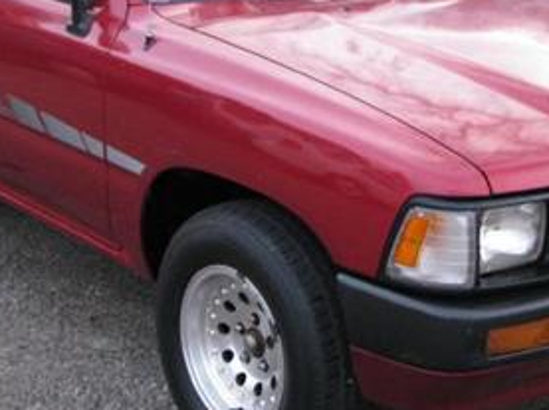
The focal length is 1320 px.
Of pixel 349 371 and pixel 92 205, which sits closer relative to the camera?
pixel 349 371

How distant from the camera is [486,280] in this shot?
3.09 metres

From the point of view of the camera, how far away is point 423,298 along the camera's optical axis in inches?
122

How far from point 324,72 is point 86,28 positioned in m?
0.93

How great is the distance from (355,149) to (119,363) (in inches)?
64.4

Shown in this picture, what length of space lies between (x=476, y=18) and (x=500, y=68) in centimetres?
52

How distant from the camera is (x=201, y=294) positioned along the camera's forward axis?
145 inches

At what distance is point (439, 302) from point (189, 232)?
820 mm

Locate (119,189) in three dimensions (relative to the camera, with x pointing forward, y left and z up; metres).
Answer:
(3.95, 0.46, 0.05)

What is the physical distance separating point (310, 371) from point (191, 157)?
0.71 metres

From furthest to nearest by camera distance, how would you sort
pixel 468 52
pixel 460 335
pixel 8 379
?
pixel 8 379, pixel 468 52, pixel 460 335

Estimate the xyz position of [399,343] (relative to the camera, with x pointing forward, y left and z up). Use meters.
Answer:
(3.09, -0.29, -0.32)

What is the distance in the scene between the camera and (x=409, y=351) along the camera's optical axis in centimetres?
309

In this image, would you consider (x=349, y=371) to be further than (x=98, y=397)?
No

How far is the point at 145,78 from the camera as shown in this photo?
3.75m

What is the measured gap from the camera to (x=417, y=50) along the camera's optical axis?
362cm

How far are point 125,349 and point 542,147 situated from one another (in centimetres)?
193

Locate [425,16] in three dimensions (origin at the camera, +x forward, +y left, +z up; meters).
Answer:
(3.97, -0.46, 0.57)

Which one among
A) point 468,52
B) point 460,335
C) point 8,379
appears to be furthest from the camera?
point 8,379

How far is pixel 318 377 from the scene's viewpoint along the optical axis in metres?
3.27

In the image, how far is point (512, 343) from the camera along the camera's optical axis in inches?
121

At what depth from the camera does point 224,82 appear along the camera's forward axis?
11.5 ft

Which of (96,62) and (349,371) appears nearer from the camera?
(349,371)
